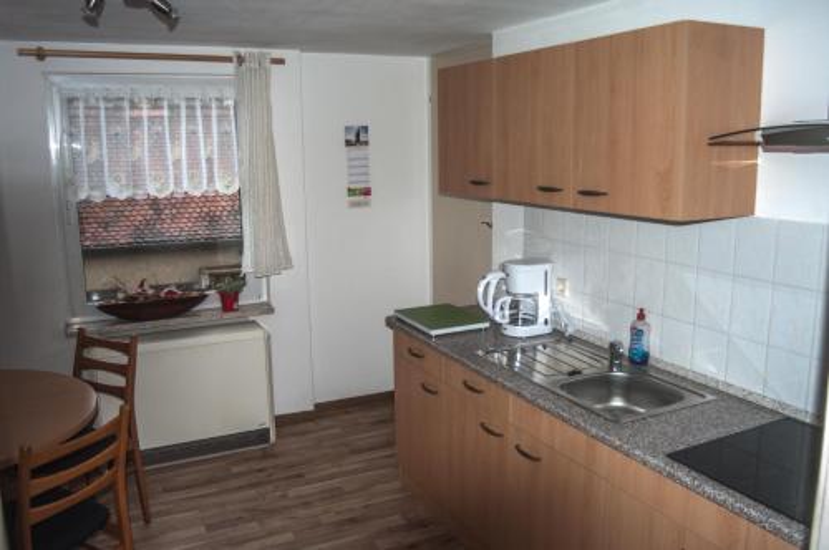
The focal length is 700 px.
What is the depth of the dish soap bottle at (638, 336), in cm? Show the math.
Edges: (639, 307), (639, 366)
Real size ≈ 22.4 cm
Size in the image = 366 - 307 = 59 px
Distance = focal length × real size / size in the image = 700 × 22.4 / 59 = 265.8 cm
